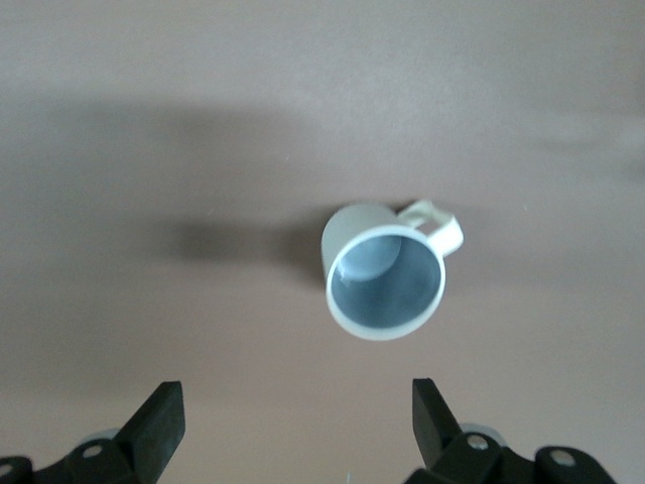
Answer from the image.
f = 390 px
what is distance of the spot at (540, 201) to the camera
a. 124 millimetres
b. 177 millimetres
c. 361 millimetres
d. 253 millimetres
c
How far is the spot at (380, 366) located from the spot at (527, 55)?
a. 192 millimetres
b. 316 millimetres
c. 520 millimetres
b
How much farther away does the spot at (515, 177) sit than the spot at (48, 18)?
a. 36 millimetres
b. 66 millimetres
b
Depth to the spot at (527, 55), please.
a. 204 millimetres
b. 318 millimetres
b
From where this photo was taken, how far away is the spot at (289, 285)?
a. 556 millimetres
b. 834 millimetres
c. 370 millimetres
c
Which object lies further away from the lens, the spot at (380, 366) or the spot at (117, 224)?
a. the spot at (117, 224)
b. the spot at (380, 366)
b
Measure how far the spot at (515, 177) and the spot at (117, 224) are from each other.
a. 741 millimetres
b. 83 millimetres
c. 357 millimetres
d. 172 millimetres
c
If you measured straight from the spot at (48, 18) to the spot at (540, 201) with a ruler, what would you get?
a. 1637 millimetres
b. 839 millimetres
c. 220 millimetres
d. 430 millimetres
d
